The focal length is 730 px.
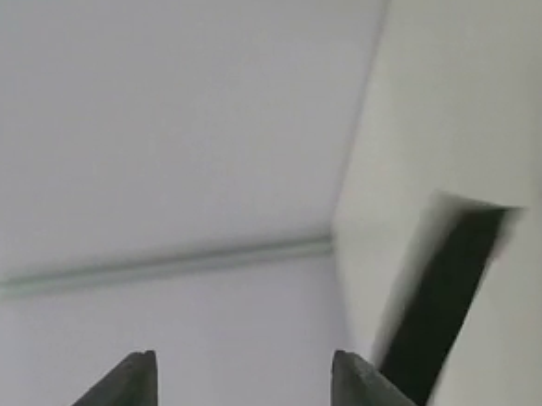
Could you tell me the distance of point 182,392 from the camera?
3.142 ft

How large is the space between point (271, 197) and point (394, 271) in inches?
8.84

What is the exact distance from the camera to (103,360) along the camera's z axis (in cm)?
96.4

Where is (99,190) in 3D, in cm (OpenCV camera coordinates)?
(-17.9, -1.3, 75.9)

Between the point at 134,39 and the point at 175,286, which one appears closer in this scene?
the point at 134,39

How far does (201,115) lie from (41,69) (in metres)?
0.151

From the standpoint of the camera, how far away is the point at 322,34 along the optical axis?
1.898ft

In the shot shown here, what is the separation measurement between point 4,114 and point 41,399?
478 millimetres

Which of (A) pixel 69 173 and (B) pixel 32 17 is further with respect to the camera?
(A) pixel 69 173

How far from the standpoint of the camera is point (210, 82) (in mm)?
613

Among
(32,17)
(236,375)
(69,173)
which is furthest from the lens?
(236,375)

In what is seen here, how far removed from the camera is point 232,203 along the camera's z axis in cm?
84.1

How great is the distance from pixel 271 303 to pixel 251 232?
0.123 meters

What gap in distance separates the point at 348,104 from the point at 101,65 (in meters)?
0.227

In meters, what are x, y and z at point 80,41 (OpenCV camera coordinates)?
(-0.139, -0.116, 0.540)

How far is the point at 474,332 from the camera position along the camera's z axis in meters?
0.473

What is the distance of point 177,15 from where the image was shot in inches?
21.01

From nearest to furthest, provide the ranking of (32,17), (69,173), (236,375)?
(32,17) < (69,173) < (236,375)

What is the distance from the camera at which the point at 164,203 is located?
0.814 m

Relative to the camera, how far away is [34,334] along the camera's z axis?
0.967 m

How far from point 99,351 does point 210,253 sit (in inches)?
7.94

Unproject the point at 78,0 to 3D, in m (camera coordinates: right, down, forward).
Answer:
(-0.130, -0.136, 0.503)
